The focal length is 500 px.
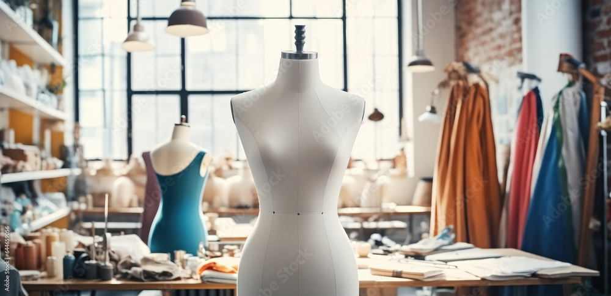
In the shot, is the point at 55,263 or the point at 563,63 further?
the point at 563,63

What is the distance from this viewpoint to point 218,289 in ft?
7.90

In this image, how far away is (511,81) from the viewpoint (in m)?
4.48

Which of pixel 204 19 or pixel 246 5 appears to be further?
pixel 246 5

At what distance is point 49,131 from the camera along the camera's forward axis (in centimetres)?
472

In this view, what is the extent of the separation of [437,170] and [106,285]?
2.35 m

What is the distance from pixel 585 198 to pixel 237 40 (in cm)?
413

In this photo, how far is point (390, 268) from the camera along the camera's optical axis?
2154 millimetres

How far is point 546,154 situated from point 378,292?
148cm

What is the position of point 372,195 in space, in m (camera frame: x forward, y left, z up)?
(4.98, -0.67, -0.48)

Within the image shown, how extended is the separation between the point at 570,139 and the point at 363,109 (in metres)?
1.84

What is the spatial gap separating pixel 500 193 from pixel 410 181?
6.97 ft

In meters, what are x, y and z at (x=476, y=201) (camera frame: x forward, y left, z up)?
(3.38, -1.16, -0.36)

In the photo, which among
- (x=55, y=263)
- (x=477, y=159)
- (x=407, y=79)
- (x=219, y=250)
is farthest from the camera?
(x=407, y=79)

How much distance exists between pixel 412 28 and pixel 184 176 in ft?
13.1

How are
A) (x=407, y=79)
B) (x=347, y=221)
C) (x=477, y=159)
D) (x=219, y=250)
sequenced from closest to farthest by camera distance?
(x=219, y=250) → (x=477, y=159) → (x=347, y=221) → (x=407, y=79)

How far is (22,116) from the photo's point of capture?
4.30 meters

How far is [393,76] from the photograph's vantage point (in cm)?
590

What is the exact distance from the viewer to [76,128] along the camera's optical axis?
5375mm

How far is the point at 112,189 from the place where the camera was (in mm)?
5152

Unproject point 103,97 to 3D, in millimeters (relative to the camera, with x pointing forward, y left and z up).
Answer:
(5762, 2342, 585)

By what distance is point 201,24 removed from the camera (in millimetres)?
2936
